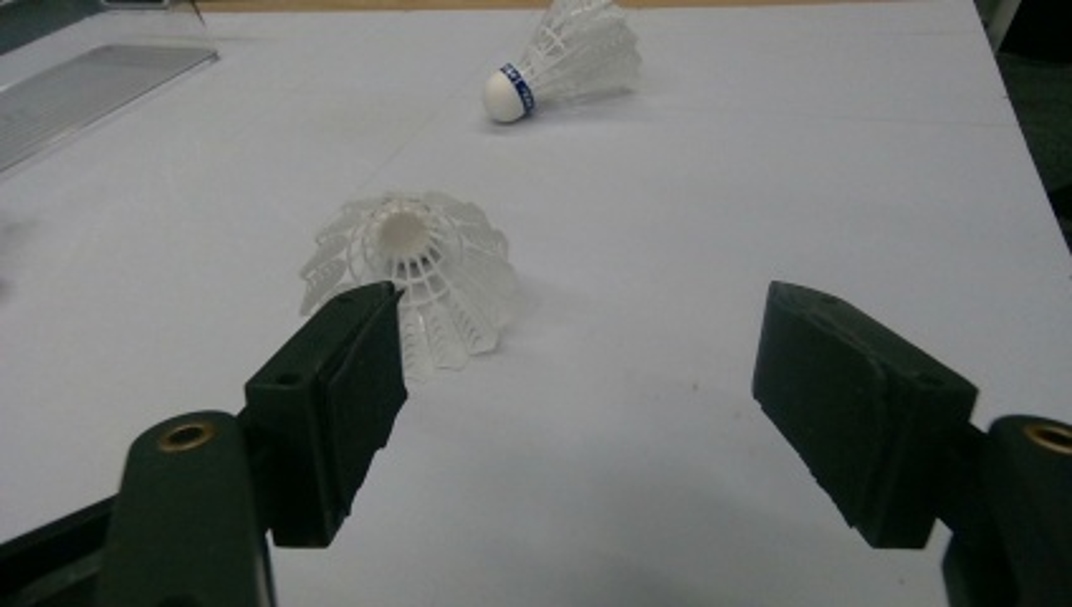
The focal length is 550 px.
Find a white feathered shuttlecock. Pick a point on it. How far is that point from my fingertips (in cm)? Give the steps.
Where the fingertips would meet: pixel (578, 335), depth ≈ 11.2 cm
White feathered shuttlecock: pixel (577, 64), depth ≈ 27.6 cm
Forward = object depth − fingertip depth = 27.6 − 11.2 = 16.4 cm
Right of the fingertips ≈ 1.3 cm
Down from the fingertips ≈ -12.7 cm
Straight-line distance = √(forward² + right² + down²) = √(16.4² + 1.3² + (-12.7)²) = 20.8 cm
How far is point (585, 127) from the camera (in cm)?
28.1
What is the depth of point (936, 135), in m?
0.237
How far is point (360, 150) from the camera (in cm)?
29.5
